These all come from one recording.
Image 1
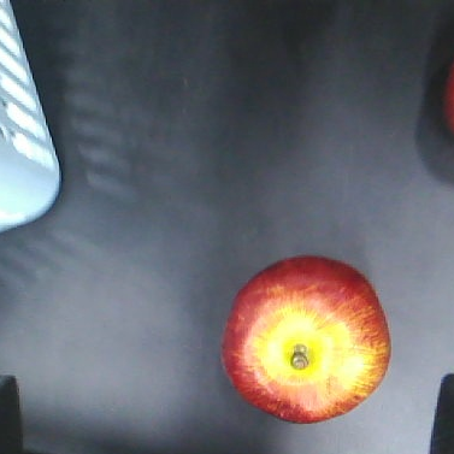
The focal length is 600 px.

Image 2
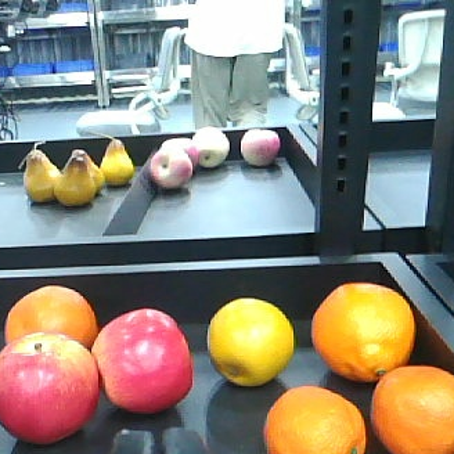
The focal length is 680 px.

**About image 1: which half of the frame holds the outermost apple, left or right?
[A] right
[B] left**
A

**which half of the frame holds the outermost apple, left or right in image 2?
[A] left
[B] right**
A

